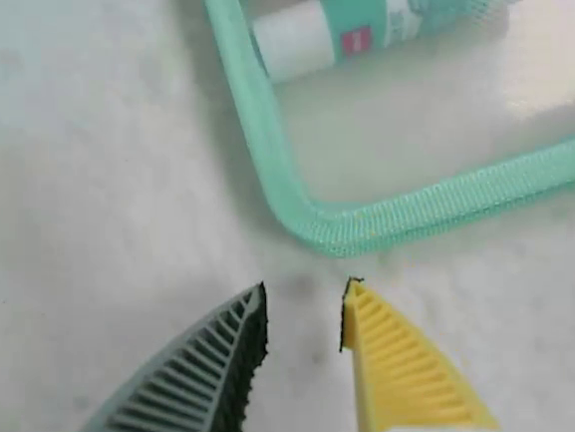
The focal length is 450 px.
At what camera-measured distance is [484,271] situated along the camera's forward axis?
0.501 ft

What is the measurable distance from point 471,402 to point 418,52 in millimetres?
127

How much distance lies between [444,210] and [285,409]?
0.283 ft

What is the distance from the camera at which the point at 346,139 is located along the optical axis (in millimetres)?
165

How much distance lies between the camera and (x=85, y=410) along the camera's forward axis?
0.159m

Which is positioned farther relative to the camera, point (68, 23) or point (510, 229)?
point (68, 23)

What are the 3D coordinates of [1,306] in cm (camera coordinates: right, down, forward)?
(-10.4, 3.3, 16.6)

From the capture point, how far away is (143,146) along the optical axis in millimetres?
172

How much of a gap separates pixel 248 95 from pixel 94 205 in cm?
7.0

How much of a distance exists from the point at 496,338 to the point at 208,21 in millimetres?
156

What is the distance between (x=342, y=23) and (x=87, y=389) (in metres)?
0.157

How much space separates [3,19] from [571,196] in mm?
226

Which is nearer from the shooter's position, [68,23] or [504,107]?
[504,107]

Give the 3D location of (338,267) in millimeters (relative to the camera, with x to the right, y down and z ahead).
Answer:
(18, 18, 159)

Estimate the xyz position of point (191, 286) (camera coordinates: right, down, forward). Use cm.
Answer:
(-3.4, 2.5, 16.0)

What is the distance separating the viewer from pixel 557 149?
5.89 inches

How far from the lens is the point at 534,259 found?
15.1 cm

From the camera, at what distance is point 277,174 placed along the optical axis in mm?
158

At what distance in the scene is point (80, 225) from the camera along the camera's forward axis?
0.549 feet

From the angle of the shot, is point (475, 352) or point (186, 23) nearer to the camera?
point (475, 352)

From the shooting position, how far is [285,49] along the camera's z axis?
162 millimetres
